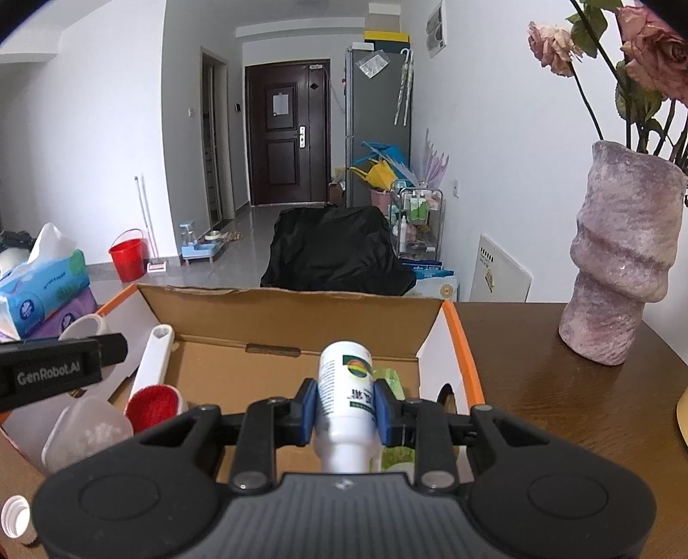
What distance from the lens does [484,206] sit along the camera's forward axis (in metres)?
1.218

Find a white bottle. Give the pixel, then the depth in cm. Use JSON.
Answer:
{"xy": [344, 396], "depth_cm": 12.6}

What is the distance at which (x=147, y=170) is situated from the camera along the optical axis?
206.7cm

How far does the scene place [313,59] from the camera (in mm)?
3355

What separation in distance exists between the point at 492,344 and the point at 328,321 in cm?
18.8

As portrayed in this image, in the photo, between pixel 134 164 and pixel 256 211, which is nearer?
pixel 134 164

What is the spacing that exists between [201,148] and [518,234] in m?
3.085

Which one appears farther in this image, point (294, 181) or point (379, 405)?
point (294, 181)

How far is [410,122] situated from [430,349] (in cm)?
276.5

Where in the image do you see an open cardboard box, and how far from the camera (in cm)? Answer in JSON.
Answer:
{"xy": [301, 314], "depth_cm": 29.8}

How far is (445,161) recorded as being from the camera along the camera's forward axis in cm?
165.8

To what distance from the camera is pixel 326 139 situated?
158.19 inches

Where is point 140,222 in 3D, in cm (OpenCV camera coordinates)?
(-176.7, -76.2, 228.2)

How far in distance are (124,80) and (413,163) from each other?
2.590 meters

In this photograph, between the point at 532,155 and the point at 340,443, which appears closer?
the point at 340,443

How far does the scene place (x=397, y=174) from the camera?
223.6cm

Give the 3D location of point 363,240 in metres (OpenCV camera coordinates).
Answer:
(0.075, -0.301, 1.346)

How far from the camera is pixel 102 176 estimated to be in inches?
79.14

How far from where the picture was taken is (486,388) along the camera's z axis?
0.274 m
